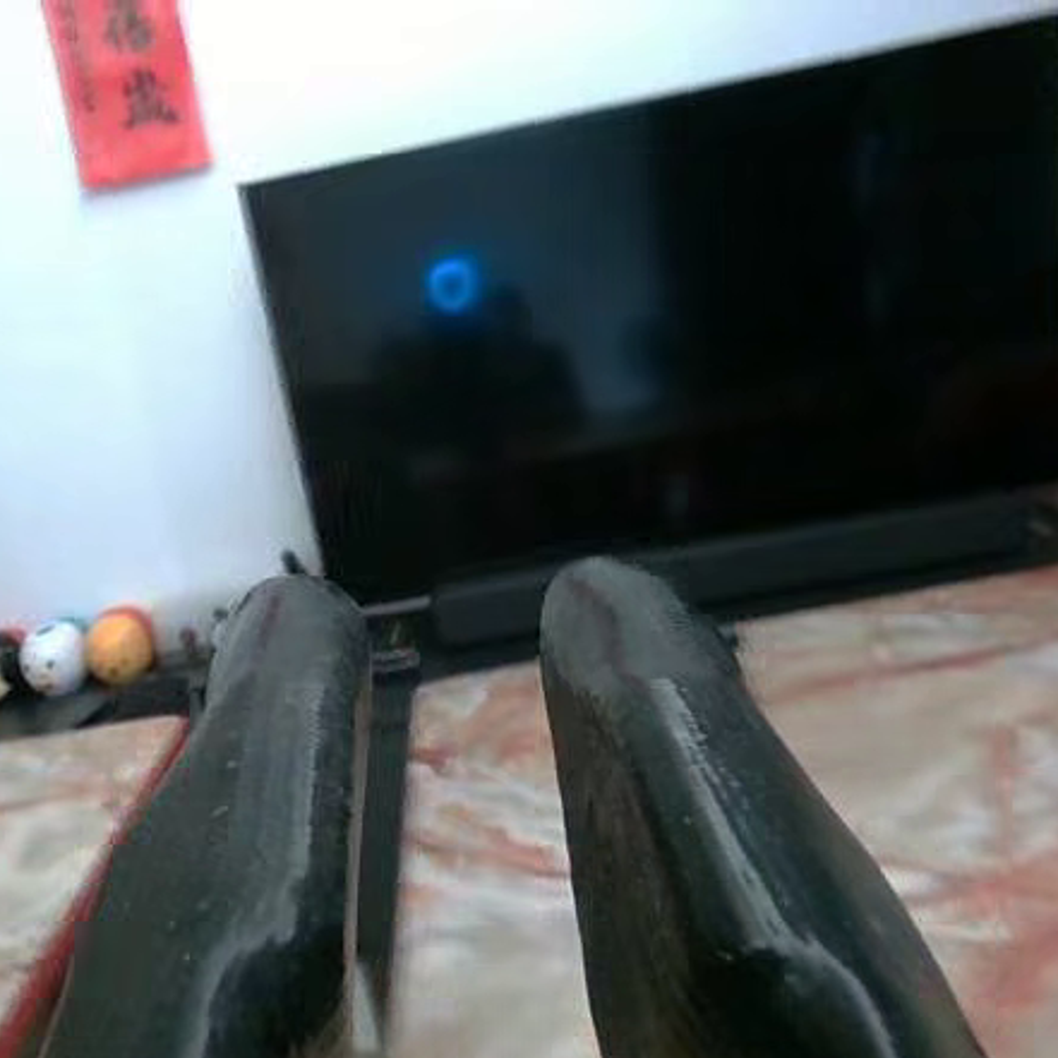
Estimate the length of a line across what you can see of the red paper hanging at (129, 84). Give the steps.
Real size ≈ 19.8 cm
Edge pixels: (64, 99), (193, 71)
Apparent size = sqrt((193 - 64)^2 + (99 - 71)^2) = 132 px
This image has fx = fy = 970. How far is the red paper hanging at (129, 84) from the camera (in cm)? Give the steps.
Depth = focal length * real size / apparent size = 970 * 19.8 / 132 = 145.5 cm
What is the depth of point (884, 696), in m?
0.630
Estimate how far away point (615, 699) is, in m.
0.074
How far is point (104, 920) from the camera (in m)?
0.061
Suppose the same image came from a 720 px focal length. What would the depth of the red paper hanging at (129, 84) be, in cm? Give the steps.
Depth = focal length * real size / apparent size = 720 * 19.8 / 132 = 108.0 cm
